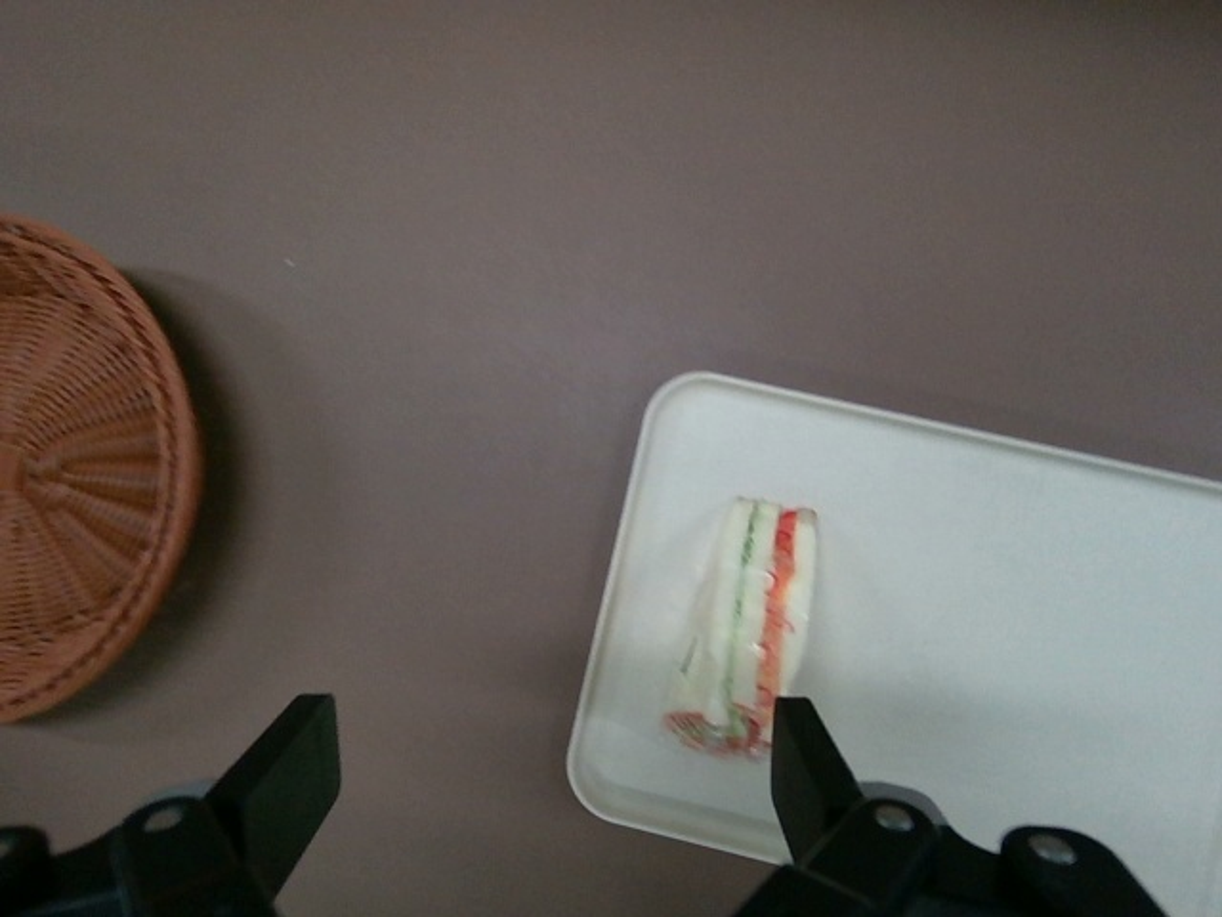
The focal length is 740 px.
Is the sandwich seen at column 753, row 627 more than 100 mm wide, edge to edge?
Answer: no
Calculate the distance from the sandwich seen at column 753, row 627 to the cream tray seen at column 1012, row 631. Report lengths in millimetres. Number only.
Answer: 151
